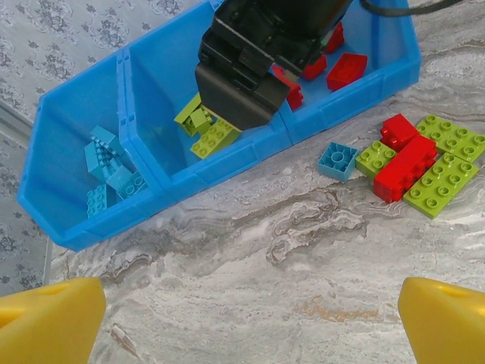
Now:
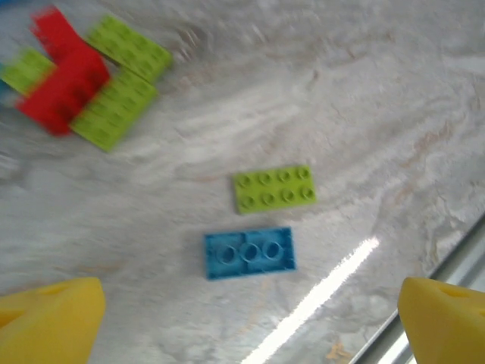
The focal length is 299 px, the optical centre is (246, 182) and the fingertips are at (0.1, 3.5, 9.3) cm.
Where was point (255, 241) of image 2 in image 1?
out of view
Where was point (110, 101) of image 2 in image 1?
[436, 177]
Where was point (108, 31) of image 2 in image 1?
[432, 126]
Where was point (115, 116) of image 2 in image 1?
[442, 189]
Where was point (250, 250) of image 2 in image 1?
out of view
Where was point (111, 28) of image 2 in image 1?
[434, 124]
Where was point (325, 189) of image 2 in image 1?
out of view
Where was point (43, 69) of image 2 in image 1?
[387, 154]
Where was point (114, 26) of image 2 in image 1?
[436, 123]
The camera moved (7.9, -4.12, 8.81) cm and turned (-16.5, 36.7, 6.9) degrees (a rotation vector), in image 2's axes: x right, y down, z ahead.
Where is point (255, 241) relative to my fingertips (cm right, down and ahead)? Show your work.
Same point in image 1: out of view, so can't triangulate
Depth ≈ 21.8 cm
Right of the camera = (x - centre x) · depth / focal length = (255 - 246) · 21.8 / 299 = 0.7 cm
Down from the camera = (y - centre y) · depth / focal length = (241 - 182) · 21.8 / 299 = 4.3 cm
Offset = (right, down, depth) - fingertips = (0.7, 4.3, 21.8) - (0.1, 3.5, 9.3) = (0.6, 0.8, 12.5) cm
Would closing now pinch that exact spot? no
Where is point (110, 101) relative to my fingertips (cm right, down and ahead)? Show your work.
Same point in image 1: (436, 177)
Lens distortion: small
Corrected for the turn = (436, 177) rotated by (16.5, -36.7, -6.9) degrees = (220, 83)
Shift in x = 220 - 110 = 110 px
Pixels from centre = 220 - 246 = -26 px
Depth = (focal length · move right - pixels from centre · move ahead) / shift = (299 · 7.9 - (-26) · 8.81) / 110 = (2362.1 - (-229.06)) / 110 = 2591.16 / 110 = 23.6 cm
Right of the camera ≈ -10.8 cm
Down from the camera ≈ -6.5 cm
Offset = (right, down, depth) - fingertips = (-10.8, -6.5, 23.6) - (0.1, 3.5, 9.3) = (-10.9, -10.0, 14.3) cm
Would closing now pinch that exact spot? no
